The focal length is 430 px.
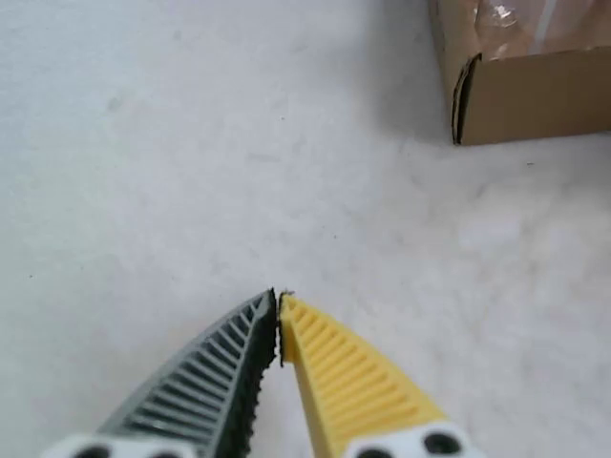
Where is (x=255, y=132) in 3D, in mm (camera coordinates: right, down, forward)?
(-28, -55, 240)

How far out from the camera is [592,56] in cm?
15.4

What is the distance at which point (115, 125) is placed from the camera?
26.7 centimetres

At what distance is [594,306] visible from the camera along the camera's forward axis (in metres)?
0.163

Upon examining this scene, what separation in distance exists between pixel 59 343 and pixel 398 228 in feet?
0.543

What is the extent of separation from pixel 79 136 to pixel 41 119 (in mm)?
41

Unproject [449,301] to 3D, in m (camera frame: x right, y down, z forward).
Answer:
(0.058, 0.029, 0.175)

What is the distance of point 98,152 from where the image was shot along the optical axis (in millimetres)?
259

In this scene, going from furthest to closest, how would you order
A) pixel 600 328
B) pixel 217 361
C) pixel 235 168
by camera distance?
pixel 235 168 → pixel 600 328 → pixel 217 361

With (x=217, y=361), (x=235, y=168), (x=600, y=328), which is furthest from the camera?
(x=235, y=168)

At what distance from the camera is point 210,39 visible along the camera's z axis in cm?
28.6

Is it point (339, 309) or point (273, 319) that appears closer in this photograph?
point (273, 319)

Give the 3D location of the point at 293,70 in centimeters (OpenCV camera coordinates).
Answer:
(-0.7, -9.5, 25.6)

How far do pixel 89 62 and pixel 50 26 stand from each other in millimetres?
74

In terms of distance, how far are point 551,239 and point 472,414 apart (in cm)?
7.8

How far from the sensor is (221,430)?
81 millimetres

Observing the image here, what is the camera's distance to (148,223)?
22.5 centimetres

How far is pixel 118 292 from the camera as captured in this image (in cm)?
20.9

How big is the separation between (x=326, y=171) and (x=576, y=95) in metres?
0.110

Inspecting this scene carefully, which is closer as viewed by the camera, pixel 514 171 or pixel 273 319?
pixel 273 319

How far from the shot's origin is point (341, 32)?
0.261 metres

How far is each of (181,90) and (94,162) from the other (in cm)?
6.8

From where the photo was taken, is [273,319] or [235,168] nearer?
[273,319]
